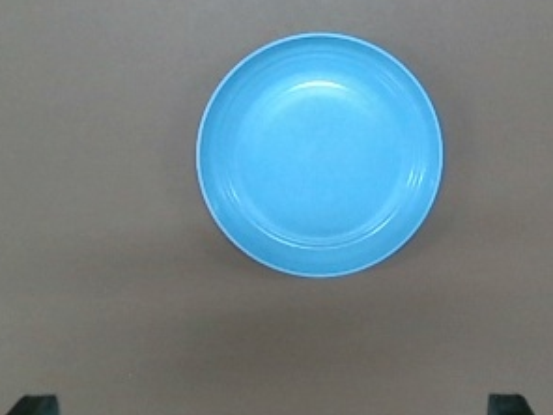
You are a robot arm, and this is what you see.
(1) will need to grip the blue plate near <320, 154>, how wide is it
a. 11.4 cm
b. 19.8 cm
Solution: b
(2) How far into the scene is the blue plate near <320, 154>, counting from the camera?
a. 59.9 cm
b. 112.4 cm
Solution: a
